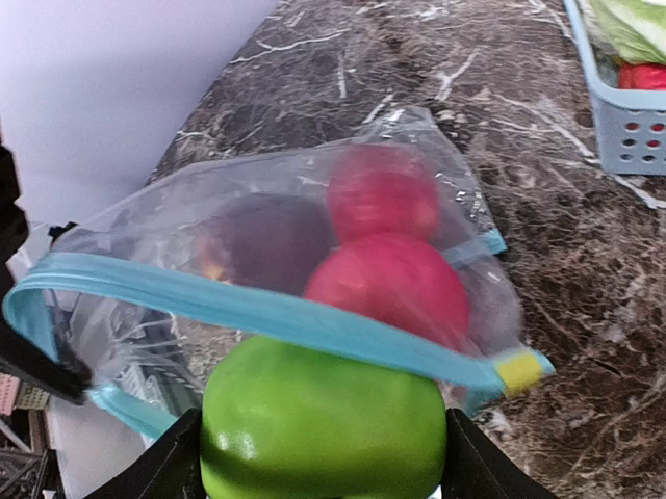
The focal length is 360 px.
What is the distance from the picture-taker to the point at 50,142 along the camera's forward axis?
1.618 ft

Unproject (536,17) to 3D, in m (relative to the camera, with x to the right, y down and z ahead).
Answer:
(0.194, -0.212, 0.236)

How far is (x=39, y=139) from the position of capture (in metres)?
0.477

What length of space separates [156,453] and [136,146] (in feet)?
2.178

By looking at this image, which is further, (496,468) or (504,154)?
(504,154)

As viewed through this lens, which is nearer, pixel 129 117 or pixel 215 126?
pixel 215 126

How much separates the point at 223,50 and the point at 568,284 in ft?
2.160

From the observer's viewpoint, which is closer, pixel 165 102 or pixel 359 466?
pixel 359 466

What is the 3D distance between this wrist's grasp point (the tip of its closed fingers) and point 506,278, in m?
0.153

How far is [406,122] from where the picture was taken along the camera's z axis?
0.283 m

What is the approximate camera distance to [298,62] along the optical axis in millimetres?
431

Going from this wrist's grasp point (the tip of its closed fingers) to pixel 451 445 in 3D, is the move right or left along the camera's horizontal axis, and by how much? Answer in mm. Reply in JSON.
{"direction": "right", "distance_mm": 34}

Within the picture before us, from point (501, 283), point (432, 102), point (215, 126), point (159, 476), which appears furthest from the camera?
point (215, 126)

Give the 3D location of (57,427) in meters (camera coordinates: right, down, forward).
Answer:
(-0.562, 0.376, 0.544)

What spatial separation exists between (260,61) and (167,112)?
0.222 m

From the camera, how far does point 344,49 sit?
379 millimetres

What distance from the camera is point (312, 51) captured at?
0.421m

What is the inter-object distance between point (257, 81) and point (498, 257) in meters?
0.427

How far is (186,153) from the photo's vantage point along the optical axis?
532 mm

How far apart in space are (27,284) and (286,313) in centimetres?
7.2

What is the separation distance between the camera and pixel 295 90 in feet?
1.327

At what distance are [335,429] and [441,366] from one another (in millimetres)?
36

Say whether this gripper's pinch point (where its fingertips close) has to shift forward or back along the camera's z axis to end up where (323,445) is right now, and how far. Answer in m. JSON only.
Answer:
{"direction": "back", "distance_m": 0.026}

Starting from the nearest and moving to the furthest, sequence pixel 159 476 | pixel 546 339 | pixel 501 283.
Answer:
1. pixel 159 476
2. pixel 546 339
3. pixel 501 283

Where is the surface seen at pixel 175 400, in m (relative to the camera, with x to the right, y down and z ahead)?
(-0.156, 0.159, 0.332)

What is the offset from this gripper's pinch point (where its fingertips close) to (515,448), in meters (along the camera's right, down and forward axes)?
(0.106, 0.057, 0.062)

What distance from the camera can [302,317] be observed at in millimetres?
84
